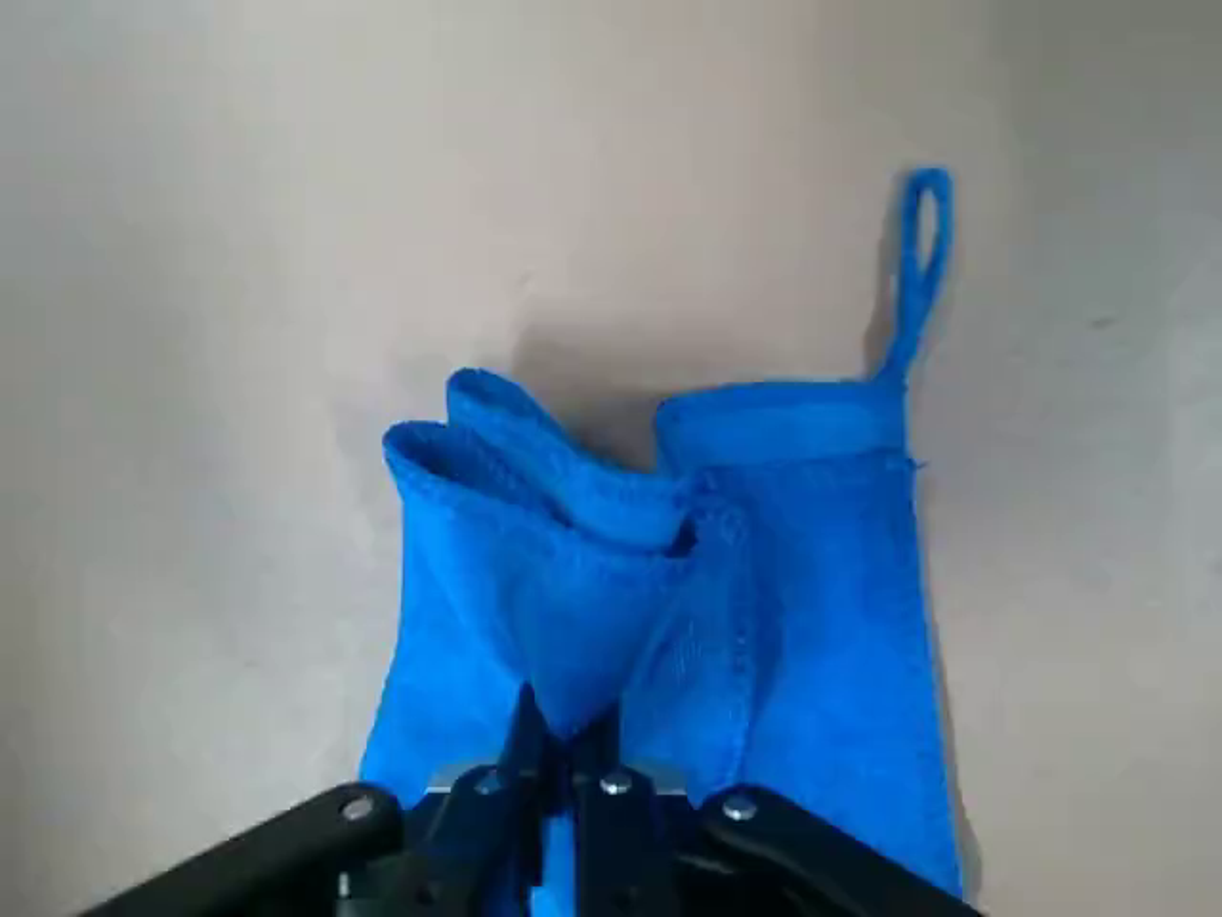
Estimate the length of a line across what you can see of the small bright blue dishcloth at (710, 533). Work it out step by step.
True size: about 12.0 cm
Opposite edges: (404, 538), (916, 531)
Size in pixels = sqrt((916 - 404)^2 + (538 - 531)^2) = 512 px
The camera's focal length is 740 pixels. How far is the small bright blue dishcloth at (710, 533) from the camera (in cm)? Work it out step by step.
Distance from the camera = focal length * true size / size in pixels = 740 * 12.0 / 512 = 17.3 cm
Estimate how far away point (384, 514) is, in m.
0.191
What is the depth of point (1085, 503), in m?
0.169
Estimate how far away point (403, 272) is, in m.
0.180
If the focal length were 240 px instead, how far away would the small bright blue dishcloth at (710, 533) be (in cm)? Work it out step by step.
Distance from the camera = focal length * true size / size in pixels = 240 * 12.0 / 512 = 5.6 cm
